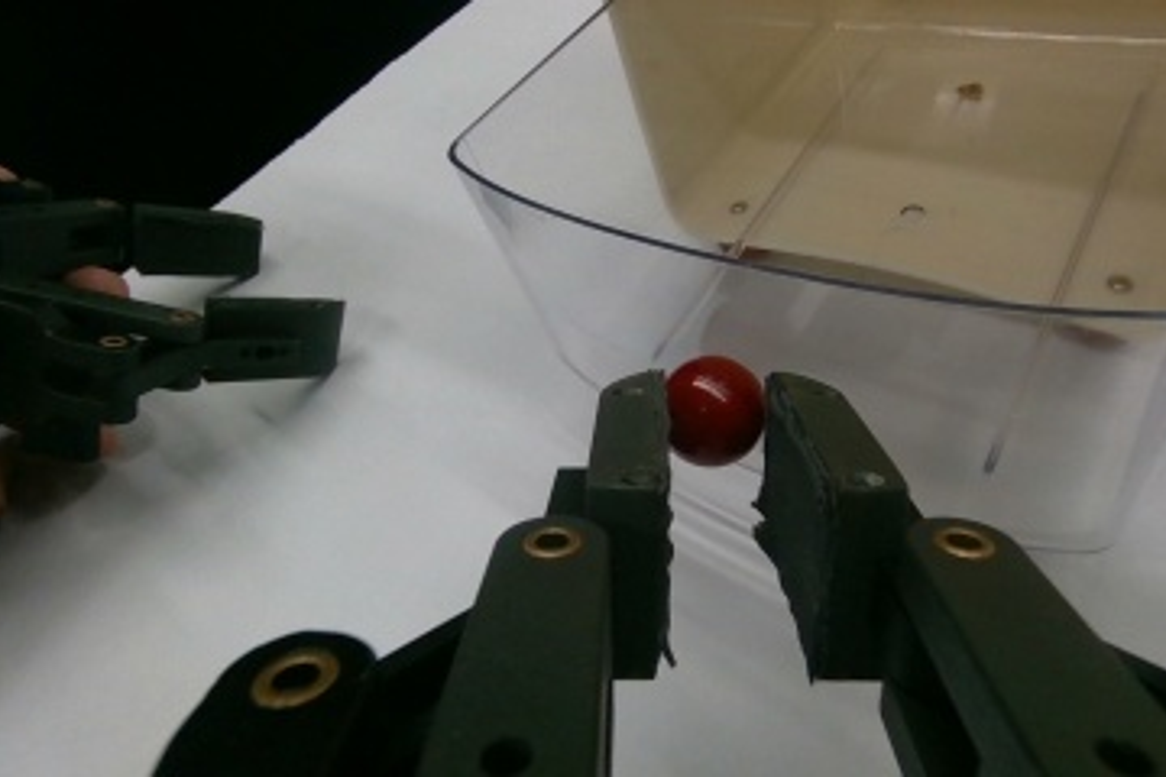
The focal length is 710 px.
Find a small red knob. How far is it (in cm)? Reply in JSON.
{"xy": [717, 406], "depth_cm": 10.7}
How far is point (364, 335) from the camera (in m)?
0.234
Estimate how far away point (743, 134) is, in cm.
21.5
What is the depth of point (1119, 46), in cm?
20.9
